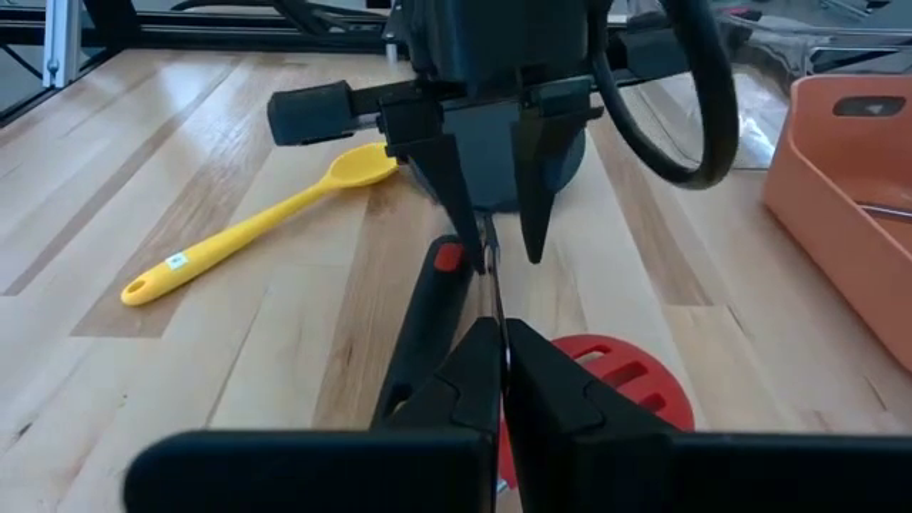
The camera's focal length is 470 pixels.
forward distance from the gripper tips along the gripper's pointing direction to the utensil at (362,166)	24 cm
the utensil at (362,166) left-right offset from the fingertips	8 cm to the left
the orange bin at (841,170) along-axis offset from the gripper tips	24 cm
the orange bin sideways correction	27 cm to the right
